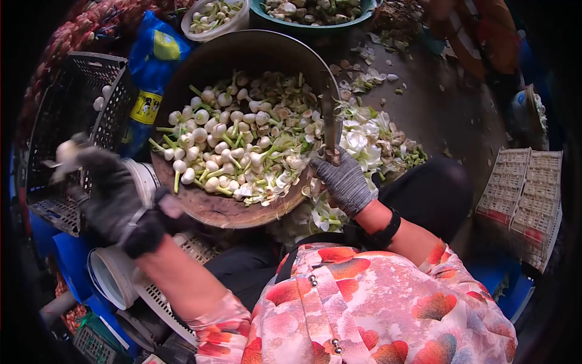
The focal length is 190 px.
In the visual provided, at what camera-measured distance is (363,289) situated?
0.19m

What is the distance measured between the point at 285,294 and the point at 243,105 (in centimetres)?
66.3

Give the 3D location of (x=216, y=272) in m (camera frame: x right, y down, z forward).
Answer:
(-0.187, 0.213, 0.397)

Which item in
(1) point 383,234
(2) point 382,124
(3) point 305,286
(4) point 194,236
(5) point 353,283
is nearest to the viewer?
(5) point 353,283

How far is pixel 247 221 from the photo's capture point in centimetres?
51.9

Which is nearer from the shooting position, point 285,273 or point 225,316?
point 225,316

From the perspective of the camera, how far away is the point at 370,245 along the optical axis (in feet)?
0.93

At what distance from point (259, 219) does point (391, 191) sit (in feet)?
1.18

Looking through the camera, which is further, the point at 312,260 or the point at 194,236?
the point at 194,236

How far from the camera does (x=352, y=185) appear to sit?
0.28 meters

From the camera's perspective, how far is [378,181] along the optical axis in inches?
25.21

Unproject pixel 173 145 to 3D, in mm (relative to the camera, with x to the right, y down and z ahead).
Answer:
(-419, -140, 554)

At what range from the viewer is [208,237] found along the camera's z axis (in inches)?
28.59

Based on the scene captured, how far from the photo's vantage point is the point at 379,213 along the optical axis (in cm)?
27.4

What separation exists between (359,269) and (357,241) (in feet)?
0.34

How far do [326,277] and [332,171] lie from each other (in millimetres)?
159

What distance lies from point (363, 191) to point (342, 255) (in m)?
0.12

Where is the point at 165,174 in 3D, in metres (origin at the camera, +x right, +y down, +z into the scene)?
(-0.430, -0.038, 0.524)

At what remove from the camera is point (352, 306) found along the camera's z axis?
0.571 ft

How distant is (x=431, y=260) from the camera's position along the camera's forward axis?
236mm

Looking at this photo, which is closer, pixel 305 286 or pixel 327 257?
pixel 305 286

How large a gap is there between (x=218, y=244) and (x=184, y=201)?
0.27 m

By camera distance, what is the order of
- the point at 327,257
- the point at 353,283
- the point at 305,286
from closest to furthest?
the point at 353,283, the point at 305,286, the point at 327,257
